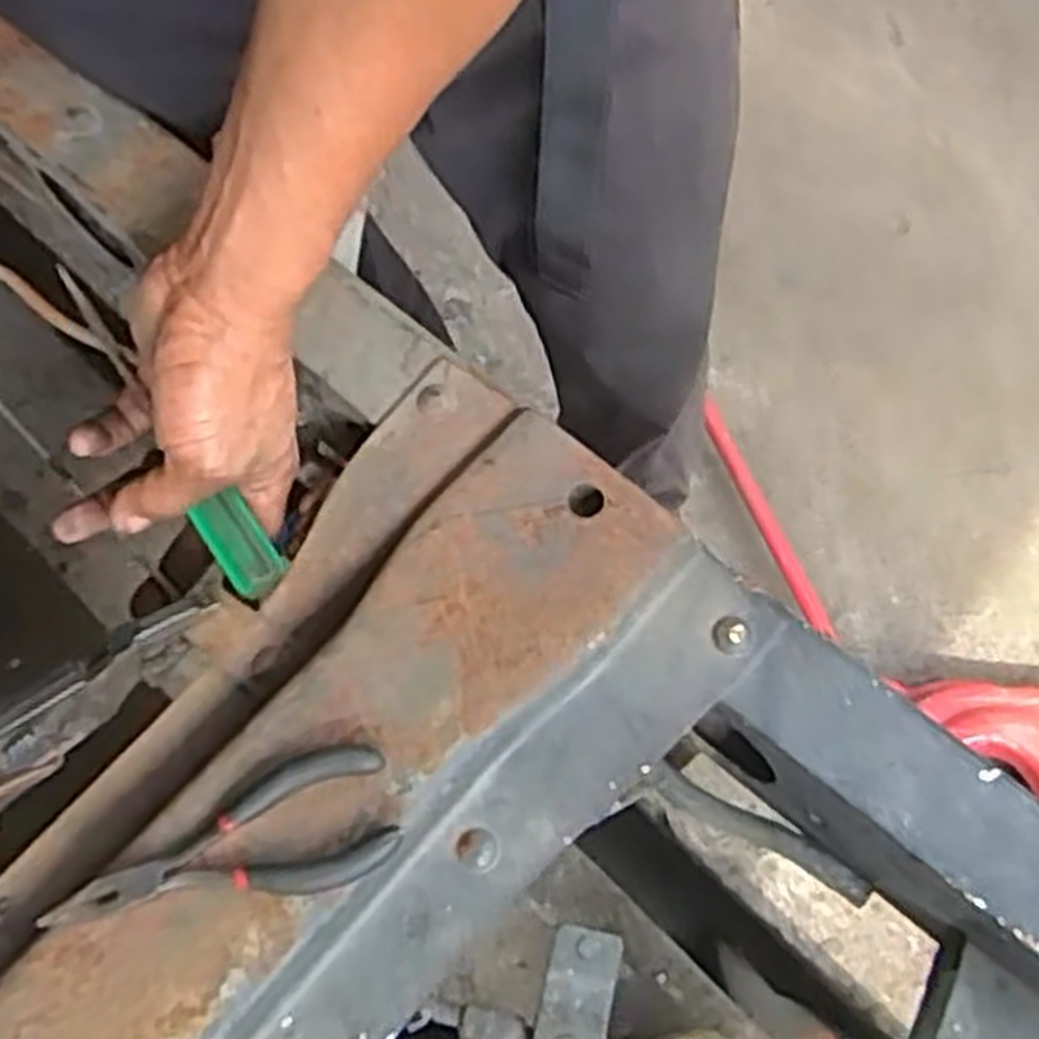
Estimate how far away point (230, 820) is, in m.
0.38
